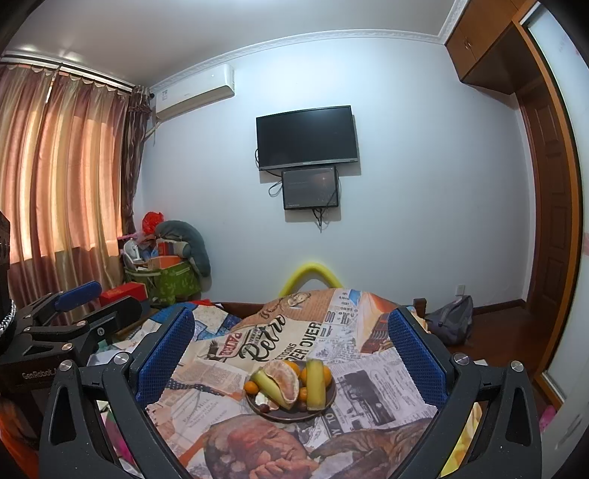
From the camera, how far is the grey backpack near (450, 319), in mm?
In camera coordinates, the grey backpack near (450, 319) has a depth of 1240 millimetres.
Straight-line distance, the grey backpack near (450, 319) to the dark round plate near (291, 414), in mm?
The dark round plate near (291, 414) lies at a distance from the grey backpack near (450, 319) of about 1397 millimetres.
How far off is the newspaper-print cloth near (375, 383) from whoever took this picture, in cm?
The distance from the camera to the newspaper-print cloth near (375, 383) is 42.3 centimetres.
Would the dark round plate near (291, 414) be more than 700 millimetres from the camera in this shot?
No.
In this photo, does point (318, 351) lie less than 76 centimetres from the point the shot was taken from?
Yes.
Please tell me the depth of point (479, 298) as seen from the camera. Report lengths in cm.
The z-distance from the camera to point (479, 298) is 151.1 centimetres.
